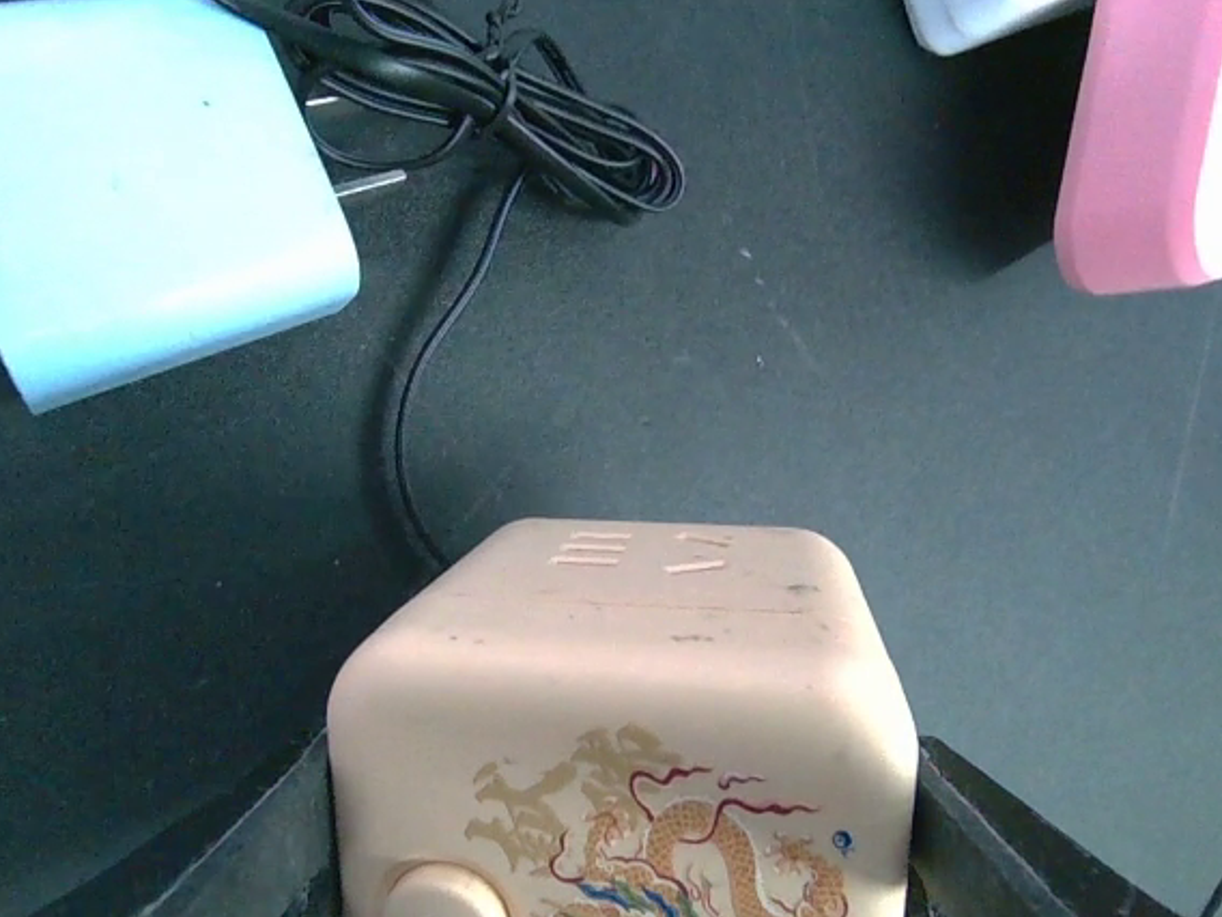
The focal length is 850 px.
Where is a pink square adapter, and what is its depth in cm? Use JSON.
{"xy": [1182, 168], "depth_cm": 17.4}
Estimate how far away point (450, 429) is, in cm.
14.5
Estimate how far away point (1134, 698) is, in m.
0.251
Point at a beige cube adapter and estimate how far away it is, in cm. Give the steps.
Pixel: (622, 754)
Endpoints: (332, 762), (915, 762)
Size in the image = 915 − 332 = 583 px
Physical size ≈ 5.2 cm
Depth = focal length × physical size / size in the image = 850 × 5.2 / 583 = 7.6 cm
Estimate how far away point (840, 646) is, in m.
0.078
